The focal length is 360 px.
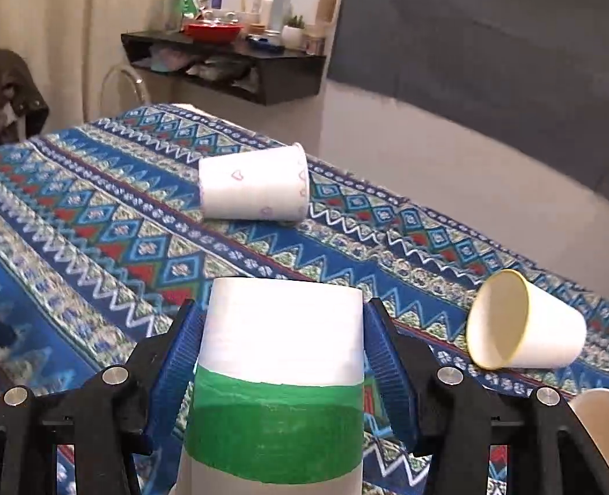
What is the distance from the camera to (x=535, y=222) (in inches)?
35.18

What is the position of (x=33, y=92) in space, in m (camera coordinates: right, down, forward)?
(-0.859, -0.480, 0.810)

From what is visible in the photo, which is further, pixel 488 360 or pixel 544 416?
pixel 488 360

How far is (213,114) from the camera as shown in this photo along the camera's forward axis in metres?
1.297

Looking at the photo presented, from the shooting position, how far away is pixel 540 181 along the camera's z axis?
32.87 inches

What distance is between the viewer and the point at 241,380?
0.304 feet

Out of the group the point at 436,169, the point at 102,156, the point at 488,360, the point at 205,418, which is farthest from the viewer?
the point at 436,169

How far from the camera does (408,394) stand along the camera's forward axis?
0.077 meters

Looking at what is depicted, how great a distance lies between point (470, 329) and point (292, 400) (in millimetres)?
218

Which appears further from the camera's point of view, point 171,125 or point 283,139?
point 283,139

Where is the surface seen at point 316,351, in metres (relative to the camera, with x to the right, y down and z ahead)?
(0.004, 0.029, 0.097)

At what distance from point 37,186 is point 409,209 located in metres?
0.404

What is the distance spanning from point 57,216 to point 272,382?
0.277 m

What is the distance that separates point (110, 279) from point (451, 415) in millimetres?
234

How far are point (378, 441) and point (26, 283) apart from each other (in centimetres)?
25.3

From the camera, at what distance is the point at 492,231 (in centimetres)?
97.9

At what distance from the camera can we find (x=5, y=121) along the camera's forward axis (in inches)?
28.91

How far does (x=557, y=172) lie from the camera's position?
0.797 m

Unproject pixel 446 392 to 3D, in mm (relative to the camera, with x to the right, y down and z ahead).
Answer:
(33, 34, 74)

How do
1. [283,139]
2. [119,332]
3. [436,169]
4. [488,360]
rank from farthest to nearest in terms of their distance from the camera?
[283,139] → [436,169] → [488,360] → [119,332]

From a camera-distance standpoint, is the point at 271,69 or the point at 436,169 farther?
the point at 436,169

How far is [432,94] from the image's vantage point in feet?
2.921

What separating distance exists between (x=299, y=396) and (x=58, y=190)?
1.074ft
